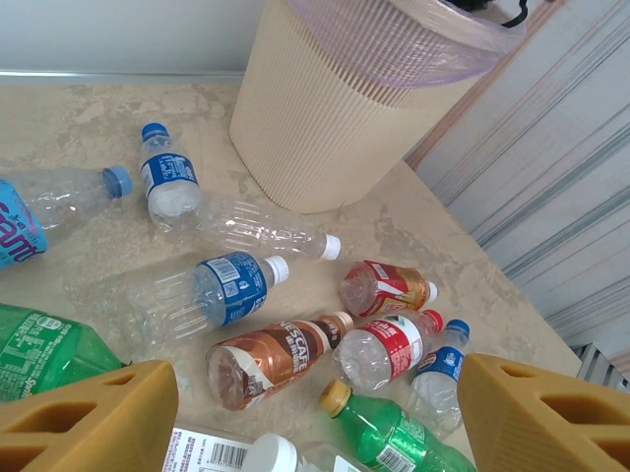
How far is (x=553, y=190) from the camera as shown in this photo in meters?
0.659

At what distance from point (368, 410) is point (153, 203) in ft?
0.948

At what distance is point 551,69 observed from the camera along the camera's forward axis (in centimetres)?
61.7

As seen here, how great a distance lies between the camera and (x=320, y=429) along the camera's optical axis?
1.202ft

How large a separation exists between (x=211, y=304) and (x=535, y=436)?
0.301 meters

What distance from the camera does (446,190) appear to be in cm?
79.5

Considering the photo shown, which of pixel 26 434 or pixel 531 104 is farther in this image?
pixel 531 104

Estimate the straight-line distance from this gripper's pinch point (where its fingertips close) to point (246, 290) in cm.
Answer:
26.7

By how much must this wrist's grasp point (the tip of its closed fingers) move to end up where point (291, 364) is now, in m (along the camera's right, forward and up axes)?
(-0.018, 0.240, -0.080)

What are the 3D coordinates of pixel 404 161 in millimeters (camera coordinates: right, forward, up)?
(184, 761, 142)

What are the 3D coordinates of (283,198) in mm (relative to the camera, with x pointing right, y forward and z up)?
(-38, 516, 47)

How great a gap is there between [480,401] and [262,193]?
466 millimetres

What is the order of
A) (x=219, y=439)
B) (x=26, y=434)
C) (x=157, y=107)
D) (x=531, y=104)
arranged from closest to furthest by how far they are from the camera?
(x=26, y=434) < (x=219, y=439) < (x=157, y=107) < (x=531, y=104)

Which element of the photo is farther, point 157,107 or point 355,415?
point 157,107

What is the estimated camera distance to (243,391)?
0.987ft

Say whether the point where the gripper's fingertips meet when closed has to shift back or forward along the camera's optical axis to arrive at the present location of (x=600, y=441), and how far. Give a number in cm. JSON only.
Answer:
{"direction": "back", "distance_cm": 3.8}

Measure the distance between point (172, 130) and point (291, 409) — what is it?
15.13 inches

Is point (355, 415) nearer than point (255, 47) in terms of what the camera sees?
Yes

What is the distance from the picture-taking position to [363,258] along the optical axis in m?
0.539

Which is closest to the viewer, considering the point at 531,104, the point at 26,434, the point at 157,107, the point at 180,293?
the point at 26,434

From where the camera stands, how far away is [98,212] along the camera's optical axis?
37.4 cm

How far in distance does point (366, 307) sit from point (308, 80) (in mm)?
257

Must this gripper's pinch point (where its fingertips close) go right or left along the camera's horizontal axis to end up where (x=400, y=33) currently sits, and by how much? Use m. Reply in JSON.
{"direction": "right", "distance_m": 0.077}

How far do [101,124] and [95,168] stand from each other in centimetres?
7.6

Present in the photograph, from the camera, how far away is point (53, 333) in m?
0.259

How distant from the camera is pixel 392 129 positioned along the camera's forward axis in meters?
0.420

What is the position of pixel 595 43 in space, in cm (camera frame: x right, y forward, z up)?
(42.8, 57.3, 28.6)
